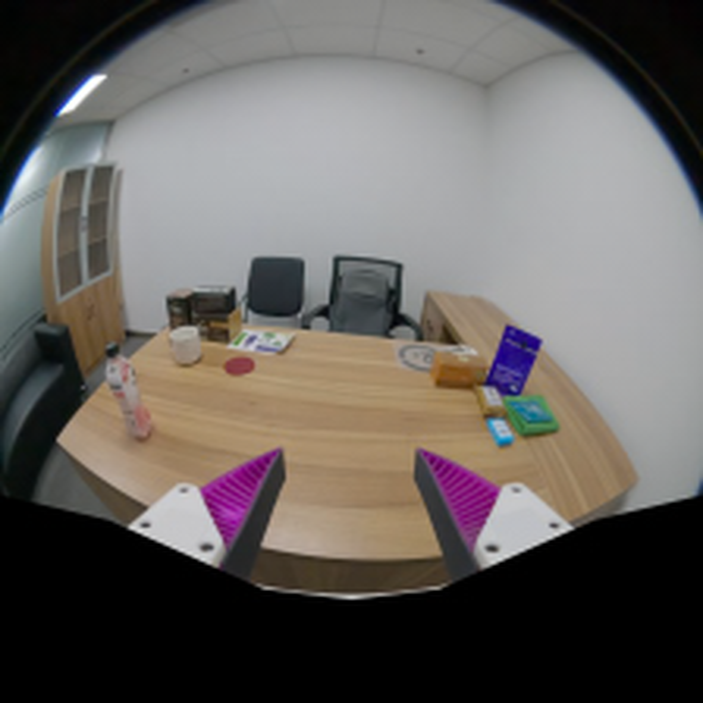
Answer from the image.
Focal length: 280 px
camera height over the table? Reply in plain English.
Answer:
The lens's height over the table is 41.1 cm.
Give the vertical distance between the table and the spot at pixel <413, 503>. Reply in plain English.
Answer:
Relative to the table, the height of the spot at pixel <413, 503> is 0.0 cm.
